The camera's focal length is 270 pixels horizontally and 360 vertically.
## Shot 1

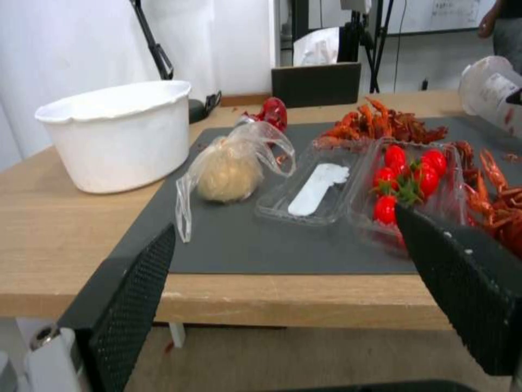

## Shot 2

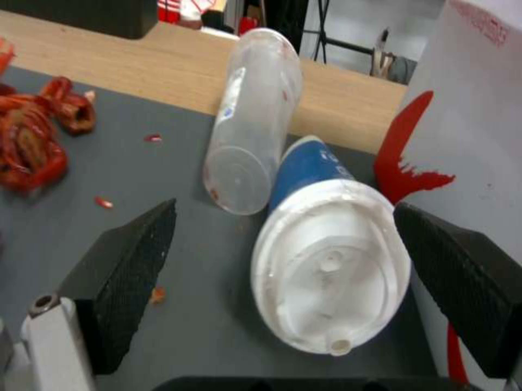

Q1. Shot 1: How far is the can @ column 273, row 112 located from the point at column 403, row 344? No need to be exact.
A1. approx. 101 cm

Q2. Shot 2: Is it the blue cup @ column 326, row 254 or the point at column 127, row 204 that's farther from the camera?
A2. the point at column 127, row 204

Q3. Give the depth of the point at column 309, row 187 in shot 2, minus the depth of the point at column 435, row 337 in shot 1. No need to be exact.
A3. -98 cm

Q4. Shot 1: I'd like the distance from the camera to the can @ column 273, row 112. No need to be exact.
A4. approx. 50 cm

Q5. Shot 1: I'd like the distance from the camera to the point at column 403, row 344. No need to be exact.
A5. approx. 110 cm

